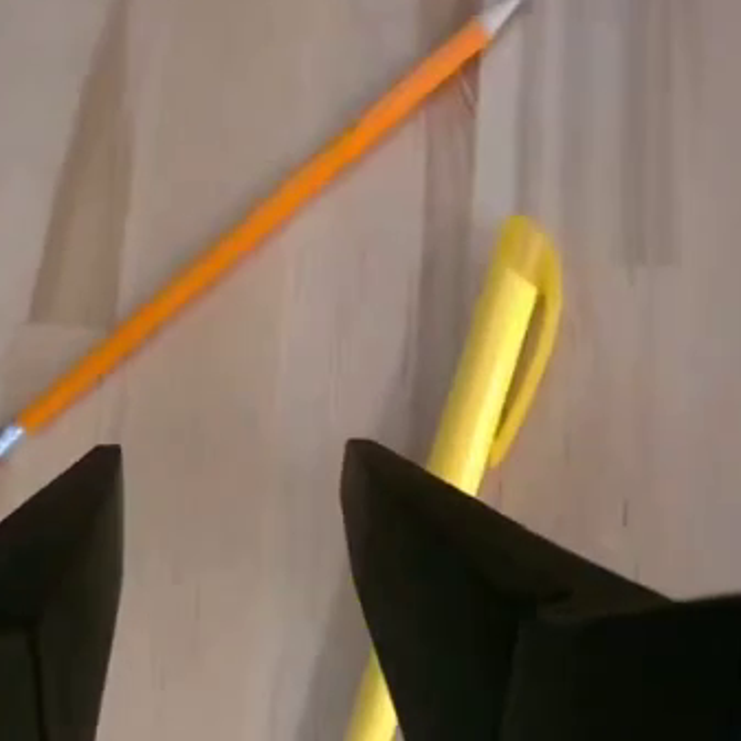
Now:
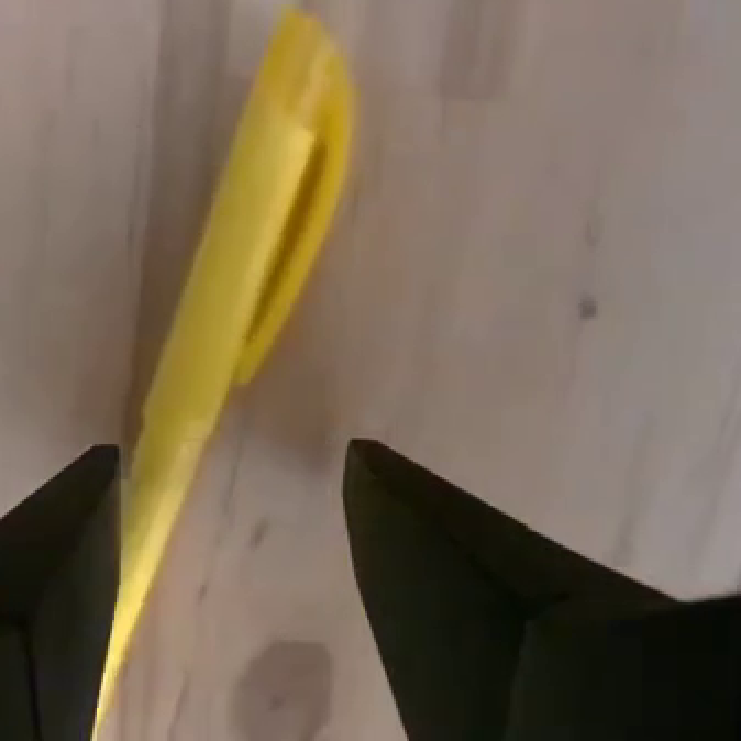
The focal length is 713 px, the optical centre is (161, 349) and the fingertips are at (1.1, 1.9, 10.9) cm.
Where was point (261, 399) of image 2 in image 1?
[517, 495]
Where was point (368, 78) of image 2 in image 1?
[570, 259]
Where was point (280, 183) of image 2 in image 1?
[514, 318]
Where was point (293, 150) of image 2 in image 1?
[523, 297]
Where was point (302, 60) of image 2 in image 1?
[523, 241]
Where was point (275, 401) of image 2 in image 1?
[536, 502]
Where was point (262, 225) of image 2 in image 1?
[503, 346]
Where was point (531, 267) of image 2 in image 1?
[721, 377]
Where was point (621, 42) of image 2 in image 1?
out of view
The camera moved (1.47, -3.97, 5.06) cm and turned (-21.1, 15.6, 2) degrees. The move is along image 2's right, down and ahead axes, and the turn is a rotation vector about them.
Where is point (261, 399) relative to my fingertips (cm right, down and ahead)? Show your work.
Same point in image 1: (517, 495)
Lens distortion: small
Without the rotation = (517, 495) rotated by (21.1, -15.6, -2) degrees = (296, 218)
Disparity in y = 218 − 399 = -181 px
Pixels from centre = 218 − 349 = -131 px
Depth = (focal length × move down − pixels from centre × move ahead) / disparity = (713 × (-3.97) − (-131) × 5.06) / (-181) = (-2830.61 − (-662.86)) / (-181) = -2167.75 / (-181) = 12.0 cm
Right of the camera = (x − centre x) × depth / focal length = (261 − 161) × 12.0 / 713 = 1.7 cm
Down from the camera = (y − centre y) × depth / focal length = (399 − 349) × 12.0 / 713 = 0.8 cm
Offset = (right, down, depth) − fingertips = (1.7, 0.8, 12.0) − (1.1, 1.9, 10.9) = (0.6, -1.1, 1.1) cm
Between the fingers? maybe
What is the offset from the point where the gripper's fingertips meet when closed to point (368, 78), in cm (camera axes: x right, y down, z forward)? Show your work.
Same point in image 1: (570, 259)
Lens distortion: small
Without the rotation = (570, 259) rotated by (21.1, -15.6, -2) degrees = (365, -19)
Disparity in y = -19 − 78 = -97 px
Pixels from centre = -19 − 349 = -368 px
Depth = (focal length × move down − pixels from centre × move ahead) / disparity = (713 × (-3.97) − (-368) × 5.06) / (-97) = (-2830.61 − (-1862.08)) / (-97) = -968.53 / (-97) = 10.0 cm
Right of the camera = (x − centre x) × depth / focal length = (368 − 161) × 10.0 / 713 = 2.9 cm
Down from the camera = (y − centre y) × depth / focal length = (78 − 349) × 10.0 / 713 = -3.8 cm
Offset = (right, down, depth) − fingertips = (2.9, -3.8, 10.0) − (1.1, 1.9, 10.9) = (1.8, -5.7, -0.9) cm
Between the fingers? no
